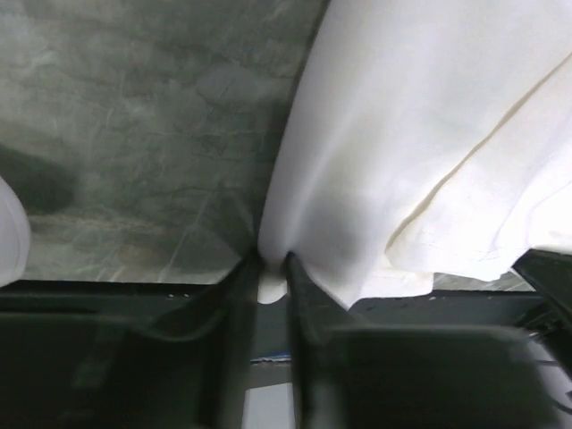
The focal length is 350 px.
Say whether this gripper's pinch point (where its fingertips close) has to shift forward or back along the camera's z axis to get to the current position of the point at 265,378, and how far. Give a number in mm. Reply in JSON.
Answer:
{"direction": "forward", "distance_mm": 100}

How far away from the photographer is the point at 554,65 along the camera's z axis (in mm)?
109

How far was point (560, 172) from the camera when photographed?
0.153m

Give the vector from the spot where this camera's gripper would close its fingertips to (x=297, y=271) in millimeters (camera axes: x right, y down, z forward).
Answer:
(10, 1, -31)

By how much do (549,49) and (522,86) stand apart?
1.2 cm

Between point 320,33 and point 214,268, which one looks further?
point 214,268

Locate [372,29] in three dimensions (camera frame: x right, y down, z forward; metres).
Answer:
(0.022, -0.046, 0.085)

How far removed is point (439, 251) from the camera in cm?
16.5

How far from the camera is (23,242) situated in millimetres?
77

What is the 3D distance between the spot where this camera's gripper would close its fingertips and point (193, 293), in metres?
0.039

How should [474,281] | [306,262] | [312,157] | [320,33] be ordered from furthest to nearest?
[474,281] → [306,262] → [312,157] → [320,33]

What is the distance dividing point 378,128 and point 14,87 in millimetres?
94

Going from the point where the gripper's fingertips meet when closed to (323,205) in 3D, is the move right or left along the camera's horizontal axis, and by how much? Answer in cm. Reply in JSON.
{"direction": "right", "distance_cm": 2.0}

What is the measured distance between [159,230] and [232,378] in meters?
0.055

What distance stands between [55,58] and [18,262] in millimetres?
46

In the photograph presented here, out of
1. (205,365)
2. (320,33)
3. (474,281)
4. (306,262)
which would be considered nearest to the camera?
(205,365)

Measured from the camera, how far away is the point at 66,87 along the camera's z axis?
79mm

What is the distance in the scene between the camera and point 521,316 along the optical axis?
36.1 centimetres

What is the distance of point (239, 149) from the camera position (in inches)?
4.17

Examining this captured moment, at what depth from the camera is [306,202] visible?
0.397 feet

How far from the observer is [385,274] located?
167 mm

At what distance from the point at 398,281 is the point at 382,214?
0.055m

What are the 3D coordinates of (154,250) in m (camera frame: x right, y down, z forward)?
(-0.048, 0.012, 0.128)

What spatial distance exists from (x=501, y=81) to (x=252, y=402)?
283 mm

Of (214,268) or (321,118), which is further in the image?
(214,268)

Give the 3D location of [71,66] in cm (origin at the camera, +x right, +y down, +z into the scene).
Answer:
(-4.7, -3.3, 7.6)
